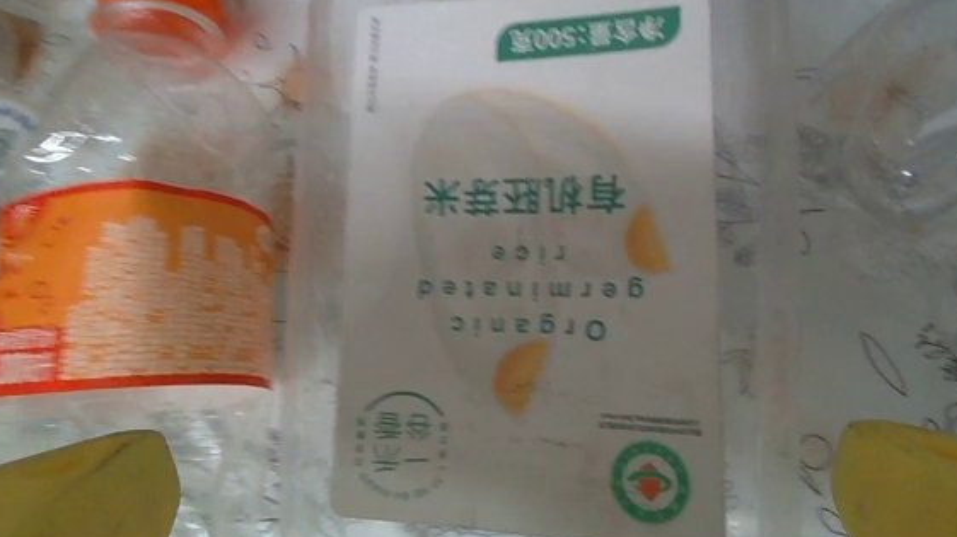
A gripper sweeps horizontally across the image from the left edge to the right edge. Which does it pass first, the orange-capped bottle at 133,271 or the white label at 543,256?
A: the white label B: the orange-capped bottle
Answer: B
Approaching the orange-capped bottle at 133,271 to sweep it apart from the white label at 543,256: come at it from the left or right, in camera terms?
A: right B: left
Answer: A
